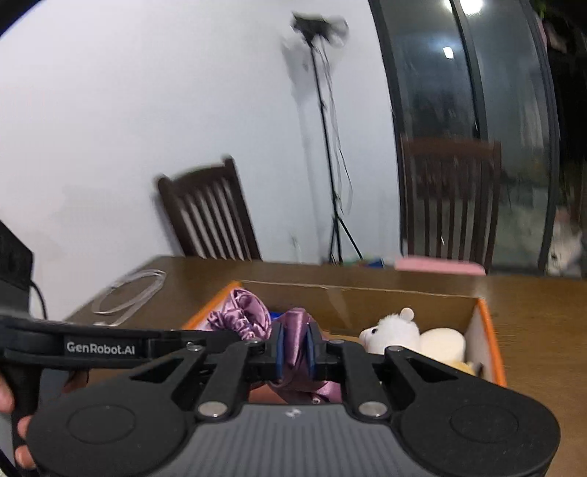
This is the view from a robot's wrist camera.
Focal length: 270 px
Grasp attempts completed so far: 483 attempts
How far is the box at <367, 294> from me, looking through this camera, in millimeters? 319 mm
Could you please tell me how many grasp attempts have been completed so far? 483 attempts
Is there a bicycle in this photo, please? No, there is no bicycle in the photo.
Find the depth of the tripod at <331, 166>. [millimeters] 1529 mm
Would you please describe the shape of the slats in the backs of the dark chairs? The slats are long, narrow and straight.
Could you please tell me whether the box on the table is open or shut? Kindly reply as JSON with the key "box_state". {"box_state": "open"}
